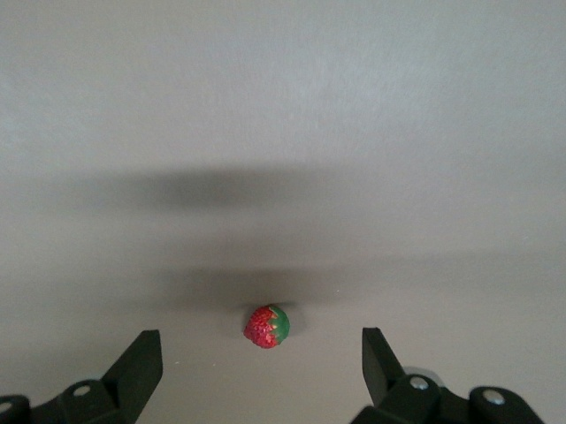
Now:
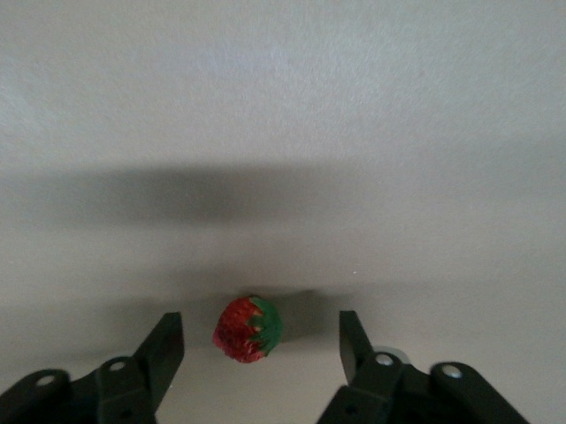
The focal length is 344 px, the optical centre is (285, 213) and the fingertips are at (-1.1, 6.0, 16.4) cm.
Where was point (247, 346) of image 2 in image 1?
[267, 338]
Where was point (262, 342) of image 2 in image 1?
[277, 335]
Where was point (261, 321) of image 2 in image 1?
[277, 322]
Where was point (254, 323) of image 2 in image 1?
[272, 323]
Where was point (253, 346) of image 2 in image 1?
[271, 338]
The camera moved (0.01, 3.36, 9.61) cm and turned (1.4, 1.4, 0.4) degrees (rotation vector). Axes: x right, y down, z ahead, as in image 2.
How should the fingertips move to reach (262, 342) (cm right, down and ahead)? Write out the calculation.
Match in image 1: (277, 335)
Lens distortion: small
Without the rotation = (277, 335) rotated by (-1.4, -1.4, -0.4) degrees = (269, 345)
Parallax in x = 269 - 262 = 7 px, too small to triangulate
Depth ~ 15.8 cm
Right of the camera = (x - centre x) * depth / focal length = (262 - 285) * 15.8 / 344 = -1.1 cm
Down from the camera = (y - centre y) * depth / focal length = (342 - 213) * 15.8 / 344 = 5.9 cm
Offset = (right, down, depth) - fingertips = (-1.1, 5.9, 15.8) - (-1.1, 6.0, 16.4) = (0.0, -0.1, -0.6) cm
Would closing now pinch that exact spot? yes
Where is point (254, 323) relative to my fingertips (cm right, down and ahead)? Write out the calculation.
Match in image 1: (272, 323)
Lens distortion: small, but the parallax is too slight for a reliable depth
Depth ~ 15.7 cm
Right of the camera = (x - centre x) * depth / focal length = (254 - 285) * 15.7 / 344 = -1.4 cm
Down from the camera = (y - centre y) * depth / focal length = (323 - 213) * 15.7 / 344 = 5.0 cm
Offset = (right, down, depth) - fingertips = (-1.4, 5.0, 15.7) - (-1.1, 6.0, 16.4) = (-0.3, -1.0, -0.7) cm
Would closing now pinch that exact spot? yes
